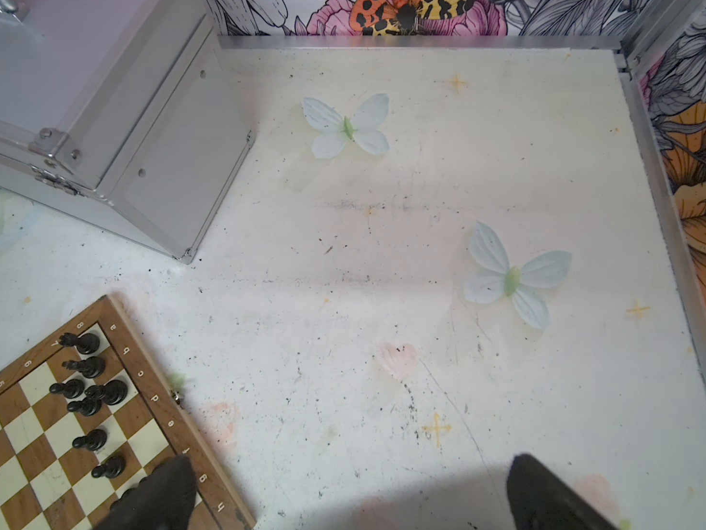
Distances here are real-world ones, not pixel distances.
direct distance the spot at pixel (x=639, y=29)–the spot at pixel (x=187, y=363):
0.660 metres
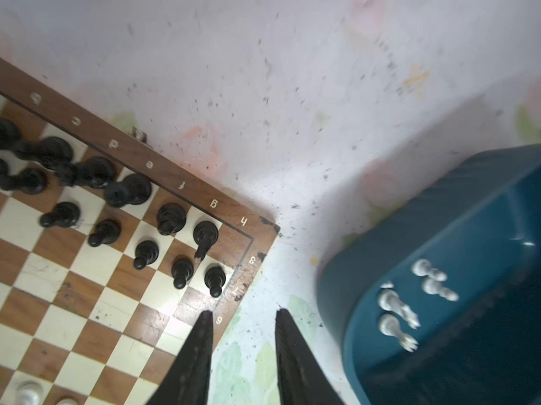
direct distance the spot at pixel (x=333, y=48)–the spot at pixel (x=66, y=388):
0.313 metres
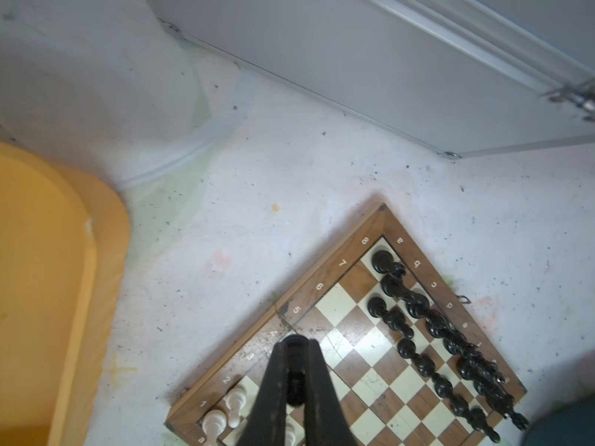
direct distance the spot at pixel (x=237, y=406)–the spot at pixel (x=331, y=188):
0.177 metres
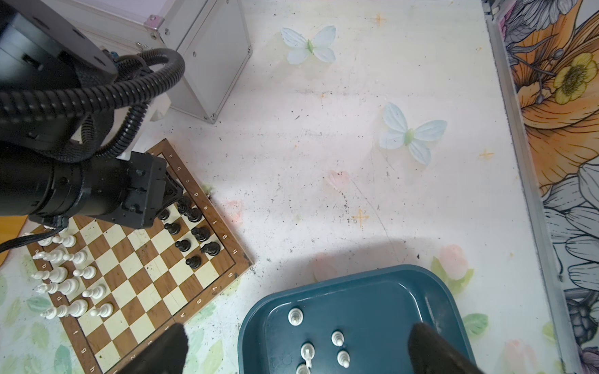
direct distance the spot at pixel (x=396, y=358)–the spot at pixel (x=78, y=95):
0.381 metres
